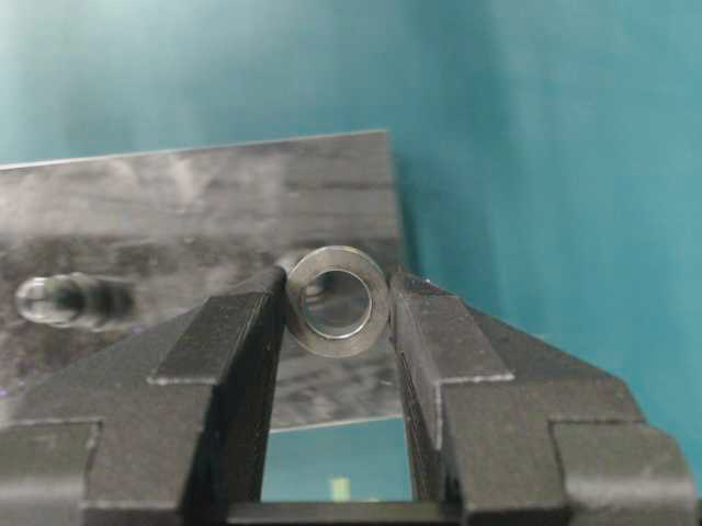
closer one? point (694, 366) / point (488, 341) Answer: point (488, 341)
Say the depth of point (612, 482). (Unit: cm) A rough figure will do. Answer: 7 cm
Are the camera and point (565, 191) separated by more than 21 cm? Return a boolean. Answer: true
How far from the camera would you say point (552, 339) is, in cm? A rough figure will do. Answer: 27 cm
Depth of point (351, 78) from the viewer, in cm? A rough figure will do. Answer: 28 cm
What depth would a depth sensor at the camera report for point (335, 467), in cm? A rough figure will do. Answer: 27 cm
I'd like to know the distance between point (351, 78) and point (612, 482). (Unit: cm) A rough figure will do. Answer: 23 cm
